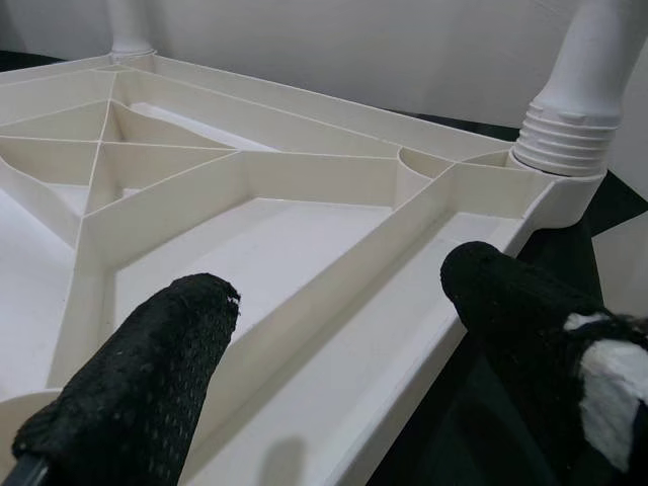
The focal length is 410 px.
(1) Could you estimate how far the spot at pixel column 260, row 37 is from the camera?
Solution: 484 millimeters
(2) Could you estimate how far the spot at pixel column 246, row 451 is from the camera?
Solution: 129 millimeters
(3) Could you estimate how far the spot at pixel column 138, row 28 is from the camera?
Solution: 507 millimeters
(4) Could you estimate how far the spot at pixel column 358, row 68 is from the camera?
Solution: 467 millimeters
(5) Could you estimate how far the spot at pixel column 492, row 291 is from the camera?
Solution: 82 millimeters
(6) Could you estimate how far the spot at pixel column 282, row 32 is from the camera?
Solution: 474 millimeters
